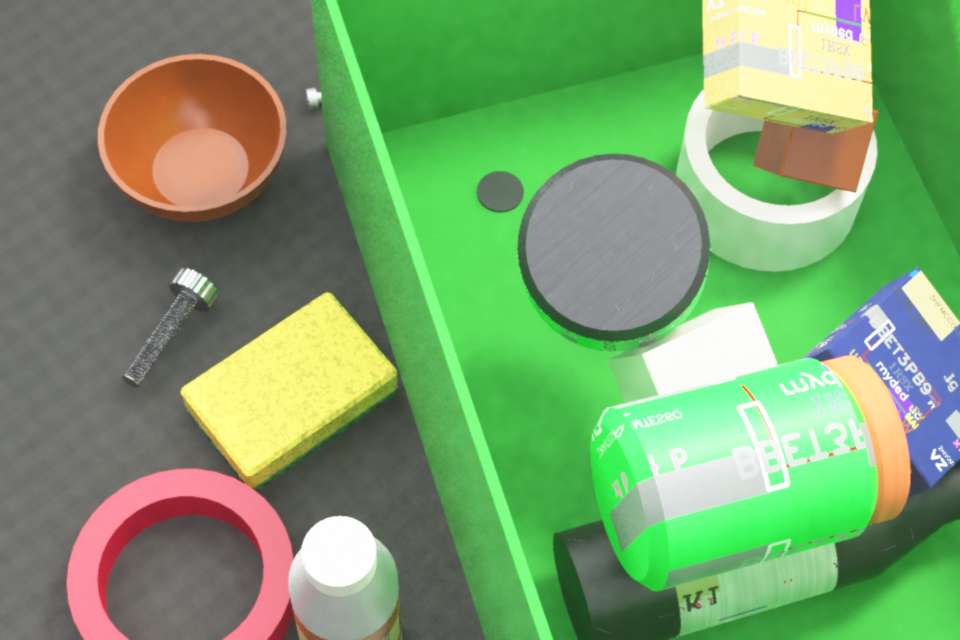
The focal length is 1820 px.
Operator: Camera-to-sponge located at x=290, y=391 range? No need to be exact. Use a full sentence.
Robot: In camera coordinates, the sponge located at x=290, y=391 has a depth of 35 inches.
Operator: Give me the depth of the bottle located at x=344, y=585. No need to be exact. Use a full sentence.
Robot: The camera is separated from the bottle located at x=344, y=585 by 29 inches.
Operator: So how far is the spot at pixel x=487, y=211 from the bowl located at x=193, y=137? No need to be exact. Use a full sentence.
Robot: Taking depth into account, the spot at pixel x=487, y=211 and the bowl located at x=193, y=137 are 6 inches apart.
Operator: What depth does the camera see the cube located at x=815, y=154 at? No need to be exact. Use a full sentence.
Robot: The distance between the camera and the cube located at x=815, y=154 comes out to 35 inches.
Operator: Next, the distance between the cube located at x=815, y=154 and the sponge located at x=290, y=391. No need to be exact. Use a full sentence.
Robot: The segment joining the cube located at x=815, y=154 and the sponge located at x=290, y=391 has a length of 11 inches.
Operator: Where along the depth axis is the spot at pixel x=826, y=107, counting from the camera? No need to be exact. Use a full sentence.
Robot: The depth of the spot at pixel x=826, y=107 is 33 inches.
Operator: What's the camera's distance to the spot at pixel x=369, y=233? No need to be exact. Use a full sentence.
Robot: The depth at the spot at pixel x=369, y=233 is 35 inches.
